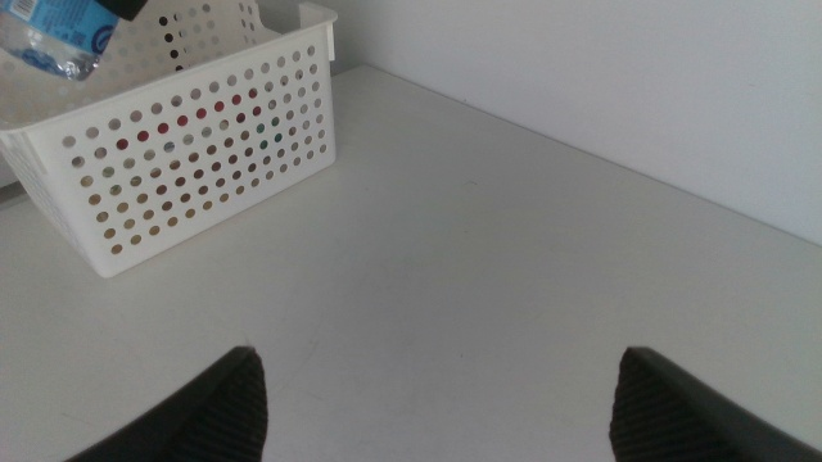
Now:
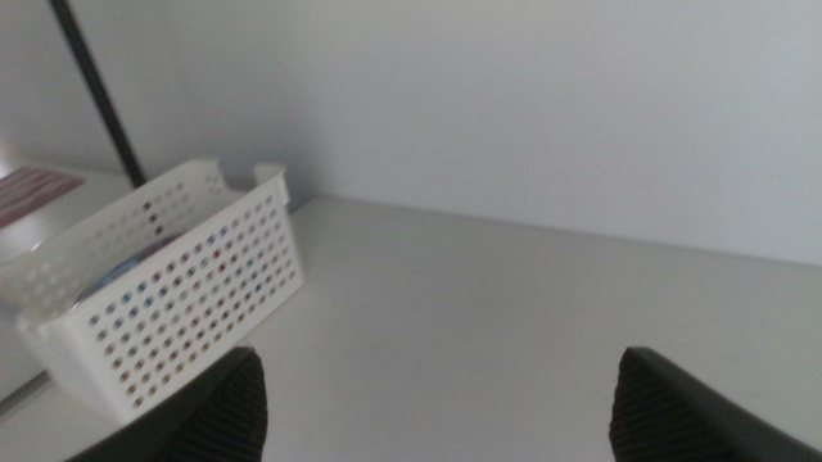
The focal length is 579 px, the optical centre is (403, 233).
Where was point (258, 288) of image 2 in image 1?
[281, 153]
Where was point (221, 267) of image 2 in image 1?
[240, 117]
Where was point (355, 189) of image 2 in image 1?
[411, 64]
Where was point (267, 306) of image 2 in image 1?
[288, 177]
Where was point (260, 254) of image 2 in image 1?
[289, 114]
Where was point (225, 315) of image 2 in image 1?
[237, 174]
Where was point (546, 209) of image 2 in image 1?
[642, 142]
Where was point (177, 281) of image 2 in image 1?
[183, 120]
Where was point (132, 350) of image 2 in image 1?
[116, 189]
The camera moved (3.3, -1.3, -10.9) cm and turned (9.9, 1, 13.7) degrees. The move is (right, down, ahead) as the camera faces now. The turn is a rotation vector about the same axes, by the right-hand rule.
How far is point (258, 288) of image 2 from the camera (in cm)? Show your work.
Same point in image 1: (281, 153)
Lens distortion: small
Corrected for the turn = (281, 153) rotated by (-9.9, -1, -13.7) degrees = (267, 285)
Parallax in x = 267 − 258 = 9 px, too small to triangulate
Depth ≈ 63.7 cm
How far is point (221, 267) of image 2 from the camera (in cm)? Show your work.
Same point in image 1: (240, 117)
Lens distortion: small
Corrected for the turn = (240, 117) rotated by (-9.9, -1, -13.7) degrees = (221, 260)
Parallax in y = 260 − 267 = -7 px, too small to triangulate
Depth ≈ 58.6 cm
